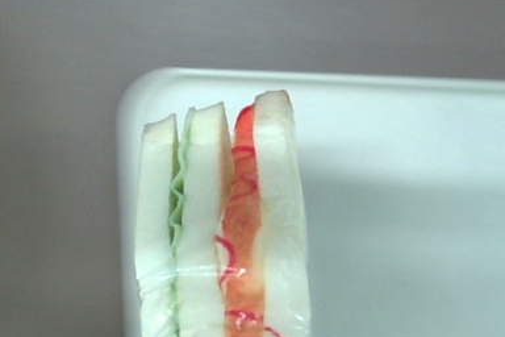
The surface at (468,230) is 0 mm above the work surface.
